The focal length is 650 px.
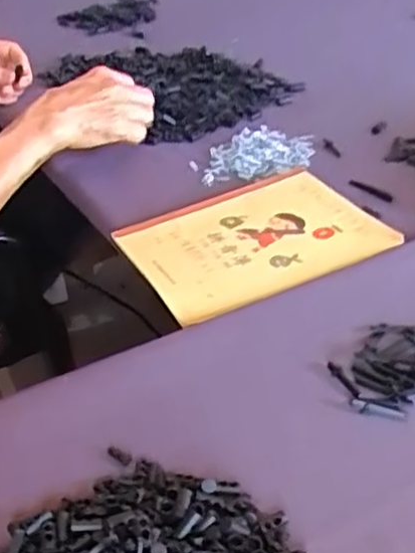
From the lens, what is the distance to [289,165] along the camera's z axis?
2.453 feet

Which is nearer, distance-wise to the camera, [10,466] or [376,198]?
[10,466]

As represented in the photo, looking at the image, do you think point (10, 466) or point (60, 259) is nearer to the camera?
point (10, 466)

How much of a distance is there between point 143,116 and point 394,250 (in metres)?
0.29

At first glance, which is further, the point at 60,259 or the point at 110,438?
the point at 60,259

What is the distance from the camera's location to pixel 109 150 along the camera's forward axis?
0.73 metres

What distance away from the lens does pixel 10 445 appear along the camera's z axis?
40.2 centimetres

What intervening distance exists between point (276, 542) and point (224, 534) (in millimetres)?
40

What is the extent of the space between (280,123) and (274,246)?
0.815 ft

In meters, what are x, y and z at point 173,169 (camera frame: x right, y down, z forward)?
(-0.041, -0.109, 0.737)

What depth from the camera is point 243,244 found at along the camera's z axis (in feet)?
2.01

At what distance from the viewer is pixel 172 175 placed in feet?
2.40

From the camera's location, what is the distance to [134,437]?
0.41 m

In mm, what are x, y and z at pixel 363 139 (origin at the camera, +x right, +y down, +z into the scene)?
(164, -141, 807)

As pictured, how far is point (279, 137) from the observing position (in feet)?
2.58

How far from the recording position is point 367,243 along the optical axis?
2.027 ft

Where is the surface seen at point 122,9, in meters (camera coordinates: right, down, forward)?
(-0.144, -0.405, 1.125)

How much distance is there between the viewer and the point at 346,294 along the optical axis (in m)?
0.55

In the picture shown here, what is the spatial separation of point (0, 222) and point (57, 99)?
13.5 centimetres

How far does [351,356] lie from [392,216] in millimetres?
217

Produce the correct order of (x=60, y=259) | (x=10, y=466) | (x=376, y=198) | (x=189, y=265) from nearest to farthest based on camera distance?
(x=10, y=466)
(x=189, y=265)
(x=376, y=198)
(x=60, y=259)

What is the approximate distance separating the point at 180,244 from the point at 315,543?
12.31 inches

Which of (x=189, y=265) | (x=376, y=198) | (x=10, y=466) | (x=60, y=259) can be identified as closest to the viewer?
(x=10, y=466)
